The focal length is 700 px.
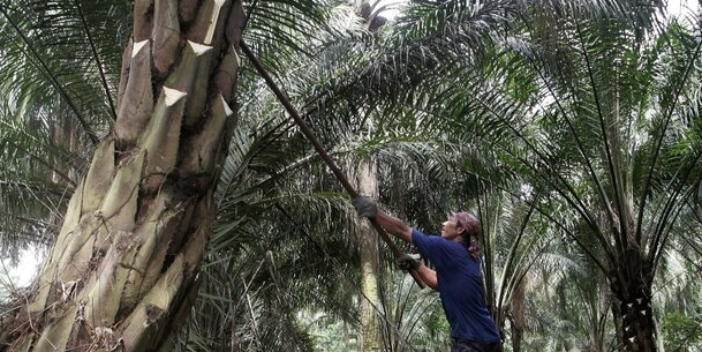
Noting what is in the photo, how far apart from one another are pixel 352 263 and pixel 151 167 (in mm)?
8388

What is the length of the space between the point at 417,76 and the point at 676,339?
1619 cm

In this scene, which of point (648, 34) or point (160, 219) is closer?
point (160, 219)

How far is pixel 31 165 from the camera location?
6.53 m

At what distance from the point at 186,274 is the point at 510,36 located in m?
4.86

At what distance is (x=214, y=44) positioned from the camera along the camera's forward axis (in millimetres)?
2866

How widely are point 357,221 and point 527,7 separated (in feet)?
13.1

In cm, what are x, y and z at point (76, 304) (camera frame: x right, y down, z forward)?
(-99, 46, 248)

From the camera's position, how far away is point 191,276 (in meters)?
2.69

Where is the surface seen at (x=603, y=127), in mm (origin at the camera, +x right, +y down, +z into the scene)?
(2648, -510, 7499)

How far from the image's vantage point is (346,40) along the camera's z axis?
7033 mm

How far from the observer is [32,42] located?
5327mm

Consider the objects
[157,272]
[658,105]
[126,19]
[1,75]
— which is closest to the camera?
[157,272]

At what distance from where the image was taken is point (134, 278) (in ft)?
8.32

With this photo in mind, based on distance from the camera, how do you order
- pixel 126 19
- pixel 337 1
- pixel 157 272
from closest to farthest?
1. pixel 157 272
2. pixel 126 19
3. pixel 337 1

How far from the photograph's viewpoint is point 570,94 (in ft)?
25.2

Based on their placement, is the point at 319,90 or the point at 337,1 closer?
the point at 319,90

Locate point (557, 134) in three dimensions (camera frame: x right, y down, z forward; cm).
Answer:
(245, -50, 847)

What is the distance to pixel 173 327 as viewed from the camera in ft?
8.75

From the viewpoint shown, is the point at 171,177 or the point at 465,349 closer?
the point at 171,177

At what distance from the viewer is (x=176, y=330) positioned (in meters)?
2.71

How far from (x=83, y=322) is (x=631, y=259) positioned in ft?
22.6

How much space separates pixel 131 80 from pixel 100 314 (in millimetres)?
937
